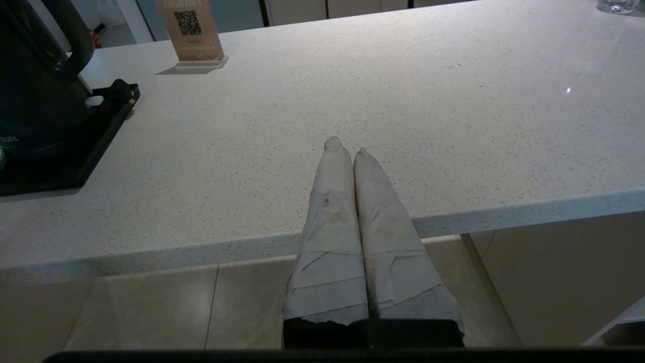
**Estimate the distance between the camera and the point at (x=307, y=116). In millimeters, please. Tell me briefly.**
Looks like 436mm.

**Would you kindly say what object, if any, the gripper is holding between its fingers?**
The gripper does not appear to be holding anything.

**Say which is nearer to the lens: the tray at (x=101, y=135) or the point at (x=40, y=244). Answer in a sentence.**
The point at (x=40, y=244) is closer.

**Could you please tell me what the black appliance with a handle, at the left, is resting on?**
The black appliance is resting on a black tray.

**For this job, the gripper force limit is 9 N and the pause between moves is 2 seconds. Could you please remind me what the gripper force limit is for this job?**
The gripper force limit is 9 N.

**Need depth of the point at (x=473, y=58) from the camera. In millimeters, please. Tell me briefly.**
517mm.

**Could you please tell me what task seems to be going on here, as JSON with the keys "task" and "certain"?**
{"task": "gripper positioned at a mostly clear countertop, specific task not clear", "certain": false}

